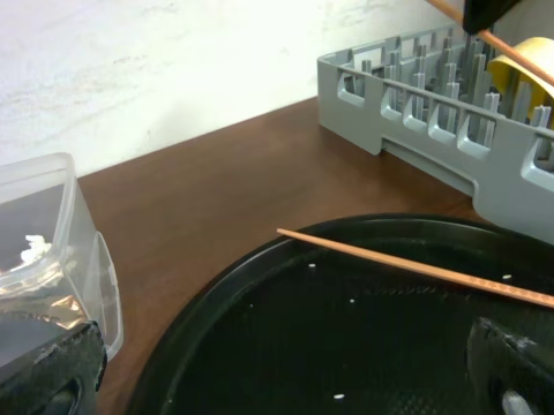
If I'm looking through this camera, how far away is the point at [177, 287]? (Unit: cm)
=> 36cm.
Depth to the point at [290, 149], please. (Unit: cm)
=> 56cm.
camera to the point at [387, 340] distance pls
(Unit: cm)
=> 28cm.
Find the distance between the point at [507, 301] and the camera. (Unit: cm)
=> 29cm.
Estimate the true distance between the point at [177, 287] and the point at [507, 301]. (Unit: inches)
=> 11in.
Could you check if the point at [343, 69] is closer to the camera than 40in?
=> Yes.
